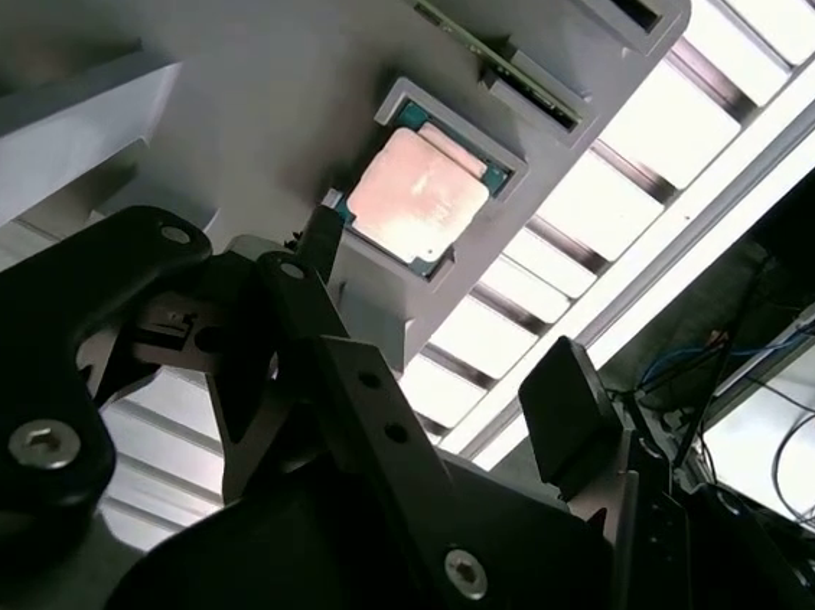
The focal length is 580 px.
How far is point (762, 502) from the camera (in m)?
1.391
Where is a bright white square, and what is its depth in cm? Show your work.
Position in the image: (599, 208)
Endpoints: (576, 240), (625, 178)
Span in pixels = sqrt((625 - 576)^2 + (240 - 178)^2) = 79 px
Real span: about 3.1 cm
Depth = focal length * real span / span in pixels = 580 * 3.1 / 79 = 22.8 cm
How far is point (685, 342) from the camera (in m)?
1.294
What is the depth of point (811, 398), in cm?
119.2
